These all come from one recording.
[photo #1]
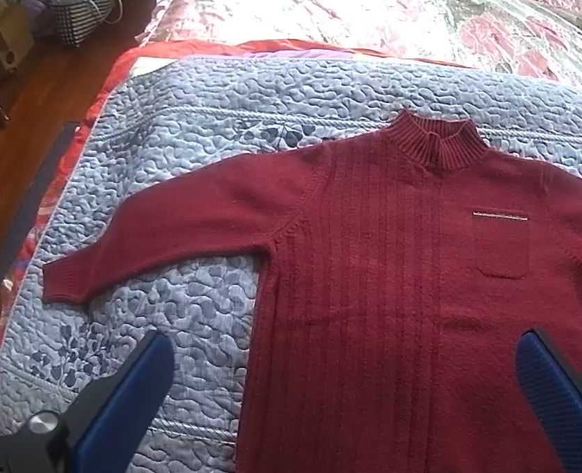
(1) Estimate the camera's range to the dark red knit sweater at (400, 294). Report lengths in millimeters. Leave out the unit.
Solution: 524
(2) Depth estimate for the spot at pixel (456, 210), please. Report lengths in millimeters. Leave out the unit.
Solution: 575
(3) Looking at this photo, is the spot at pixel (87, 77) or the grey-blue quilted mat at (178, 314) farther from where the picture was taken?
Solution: spot at pixel (87, 77)
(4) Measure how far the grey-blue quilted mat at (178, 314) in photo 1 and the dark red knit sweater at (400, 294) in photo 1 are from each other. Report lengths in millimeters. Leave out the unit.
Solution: 278
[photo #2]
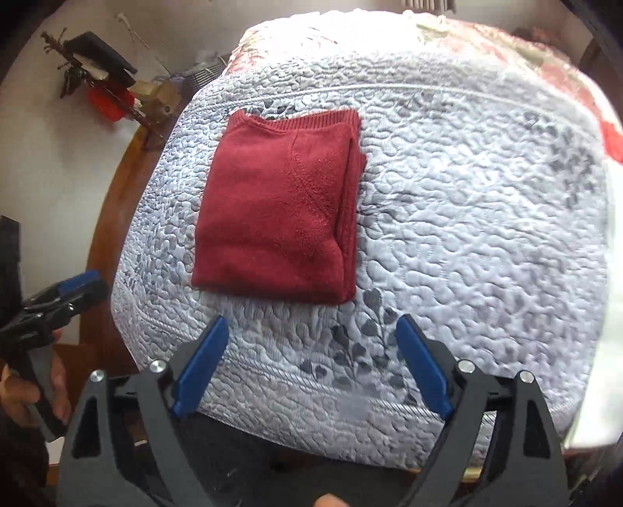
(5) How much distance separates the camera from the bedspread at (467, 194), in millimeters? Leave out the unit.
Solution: 260
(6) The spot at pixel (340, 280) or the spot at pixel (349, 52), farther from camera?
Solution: spot at pixel (349, 52)
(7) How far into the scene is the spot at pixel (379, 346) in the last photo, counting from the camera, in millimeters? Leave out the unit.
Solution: 263
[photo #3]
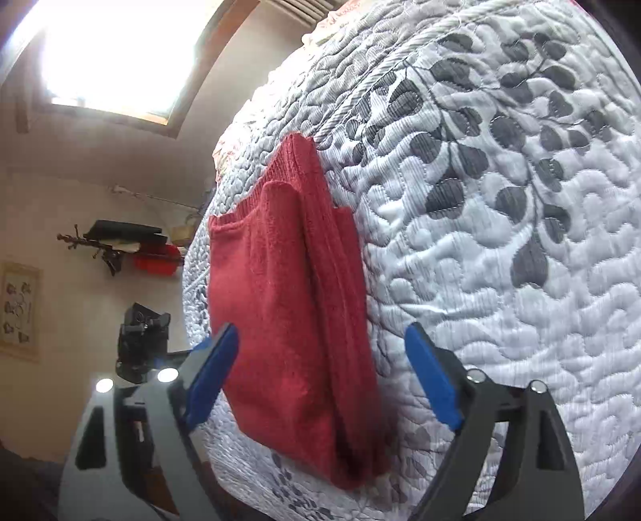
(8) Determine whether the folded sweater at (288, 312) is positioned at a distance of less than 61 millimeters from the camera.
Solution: no
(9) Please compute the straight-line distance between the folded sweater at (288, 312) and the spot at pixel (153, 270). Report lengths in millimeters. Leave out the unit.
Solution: 2332
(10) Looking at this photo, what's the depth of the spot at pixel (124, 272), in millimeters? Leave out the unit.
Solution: 1750
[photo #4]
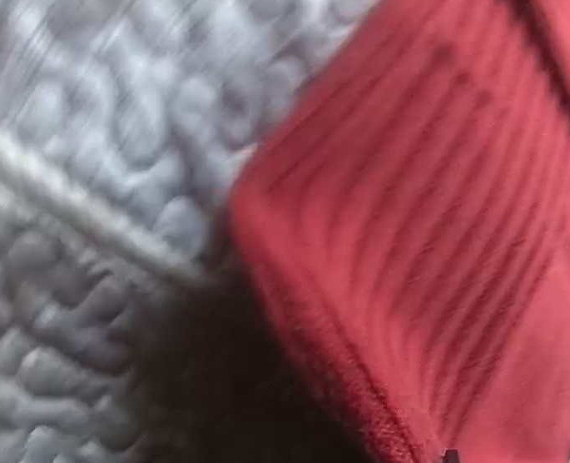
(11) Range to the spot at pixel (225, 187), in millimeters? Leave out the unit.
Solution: 184
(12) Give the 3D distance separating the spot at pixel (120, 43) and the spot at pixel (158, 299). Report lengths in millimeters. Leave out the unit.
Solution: 87
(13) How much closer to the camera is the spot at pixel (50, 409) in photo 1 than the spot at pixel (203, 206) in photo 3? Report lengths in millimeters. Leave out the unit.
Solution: 2031
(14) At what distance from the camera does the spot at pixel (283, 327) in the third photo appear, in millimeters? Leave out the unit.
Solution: 148
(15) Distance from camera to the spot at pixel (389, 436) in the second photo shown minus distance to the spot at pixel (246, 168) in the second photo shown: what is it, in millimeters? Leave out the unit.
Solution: -91
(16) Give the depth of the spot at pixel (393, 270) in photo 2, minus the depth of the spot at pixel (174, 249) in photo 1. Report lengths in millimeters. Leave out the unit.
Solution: -277
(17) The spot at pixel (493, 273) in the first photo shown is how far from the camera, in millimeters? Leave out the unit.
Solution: 522
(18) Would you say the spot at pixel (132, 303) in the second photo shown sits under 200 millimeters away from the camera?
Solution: no
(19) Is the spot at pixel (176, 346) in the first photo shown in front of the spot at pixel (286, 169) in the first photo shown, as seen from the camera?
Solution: yes
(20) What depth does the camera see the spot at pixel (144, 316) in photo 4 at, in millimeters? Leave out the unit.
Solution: 177
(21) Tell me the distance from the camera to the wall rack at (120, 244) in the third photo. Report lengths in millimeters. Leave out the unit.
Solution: 1522
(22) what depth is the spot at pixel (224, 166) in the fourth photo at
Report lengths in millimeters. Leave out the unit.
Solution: 182
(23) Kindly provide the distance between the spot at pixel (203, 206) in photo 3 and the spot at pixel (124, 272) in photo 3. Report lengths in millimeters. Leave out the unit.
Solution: 1195
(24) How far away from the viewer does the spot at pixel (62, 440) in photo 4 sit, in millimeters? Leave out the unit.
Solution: 171
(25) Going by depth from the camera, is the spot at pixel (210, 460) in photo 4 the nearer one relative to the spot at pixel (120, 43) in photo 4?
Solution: no
